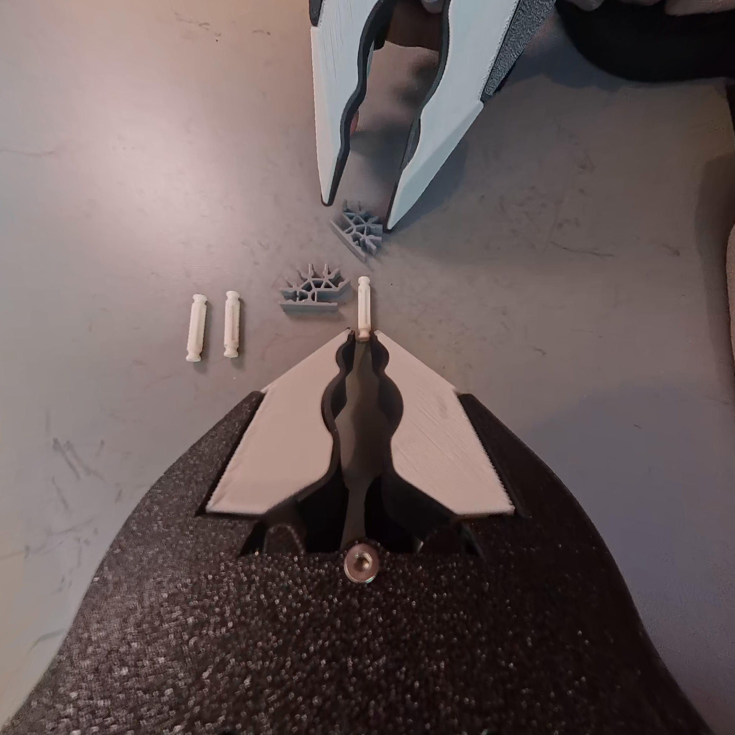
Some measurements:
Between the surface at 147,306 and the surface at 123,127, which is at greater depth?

the surface at 123,127

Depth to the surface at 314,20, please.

12.4cm

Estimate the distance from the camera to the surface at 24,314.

15.0cm

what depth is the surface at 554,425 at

14.7cm

